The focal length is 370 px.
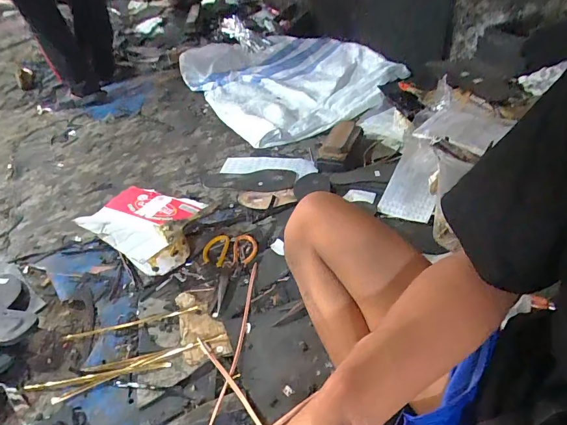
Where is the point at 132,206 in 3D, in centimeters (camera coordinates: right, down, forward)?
(-34.5, -1.3, 84.9)

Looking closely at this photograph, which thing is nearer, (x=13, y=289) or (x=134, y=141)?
(x=13, y=289)

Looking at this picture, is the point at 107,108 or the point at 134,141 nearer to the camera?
the point at 134,141

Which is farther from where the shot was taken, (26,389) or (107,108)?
(107,108)

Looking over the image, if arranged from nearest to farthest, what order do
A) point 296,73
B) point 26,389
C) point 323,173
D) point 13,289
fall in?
point 26,389
point 13,289
point 323,173
point 296,73

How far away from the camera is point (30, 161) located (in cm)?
112.7

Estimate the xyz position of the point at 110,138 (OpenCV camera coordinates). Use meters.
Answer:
(-0.546, -0.232, 1.166)

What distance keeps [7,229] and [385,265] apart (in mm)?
937

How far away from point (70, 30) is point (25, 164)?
0.503 m

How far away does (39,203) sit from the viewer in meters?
0.980

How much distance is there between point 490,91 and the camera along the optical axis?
0.820 m

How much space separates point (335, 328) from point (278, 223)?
47.4 centimetres

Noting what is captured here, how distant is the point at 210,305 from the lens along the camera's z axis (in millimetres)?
736

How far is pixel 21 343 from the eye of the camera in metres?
0.686

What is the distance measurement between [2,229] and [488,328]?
106.7 cm

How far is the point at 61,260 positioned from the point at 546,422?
0.900 metres

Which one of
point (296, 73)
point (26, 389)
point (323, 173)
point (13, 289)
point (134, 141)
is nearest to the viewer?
point (26, 389)

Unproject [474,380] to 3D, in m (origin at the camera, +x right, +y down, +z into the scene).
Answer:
(0.201, 0.177, 0.390)

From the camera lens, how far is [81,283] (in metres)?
0.780

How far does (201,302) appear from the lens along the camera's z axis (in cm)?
74.4

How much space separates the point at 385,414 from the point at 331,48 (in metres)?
1.708

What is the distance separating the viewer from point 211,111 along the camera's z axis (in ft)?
4.447

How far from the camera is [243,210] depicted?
3.152ft
